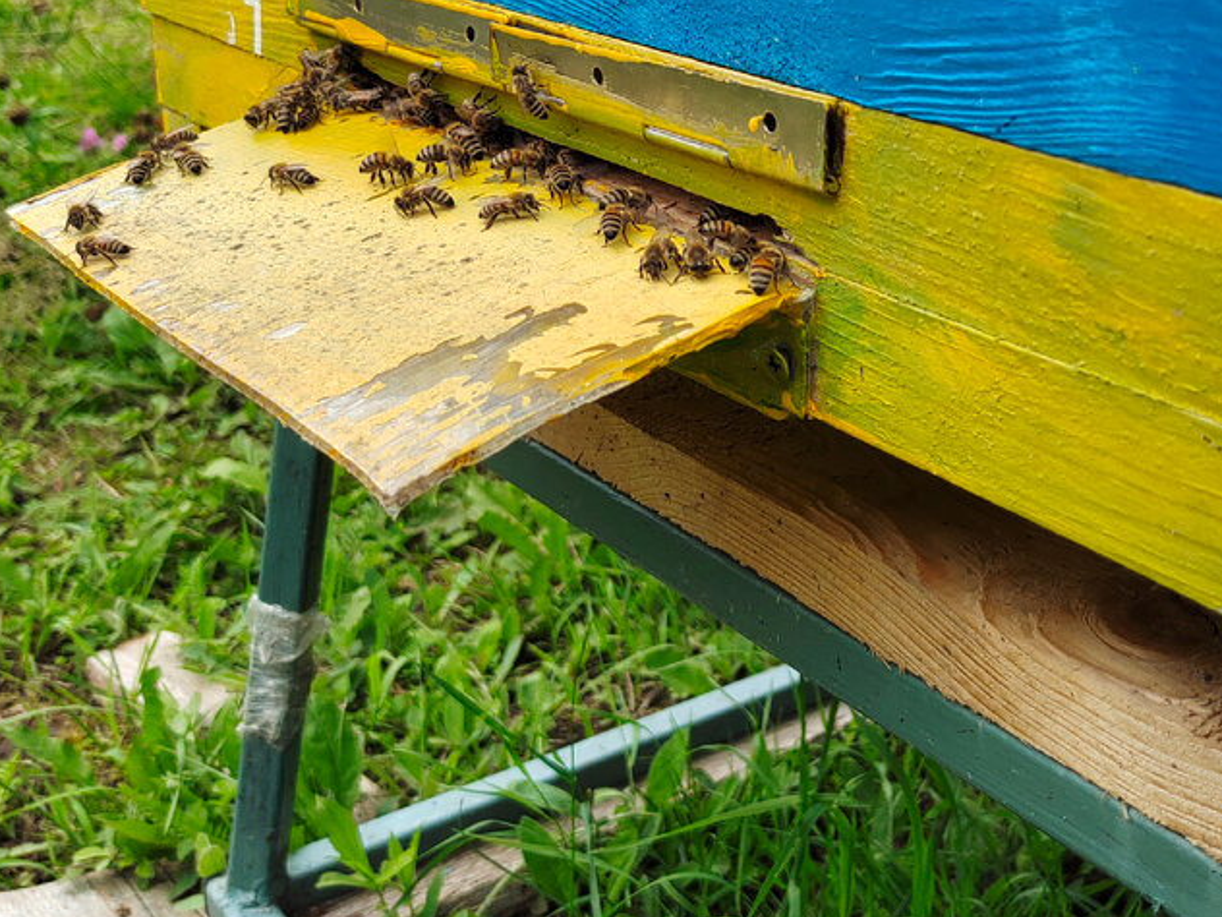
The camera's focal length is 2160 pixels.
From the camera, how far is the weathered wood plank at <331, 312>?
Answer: 58.7 cm
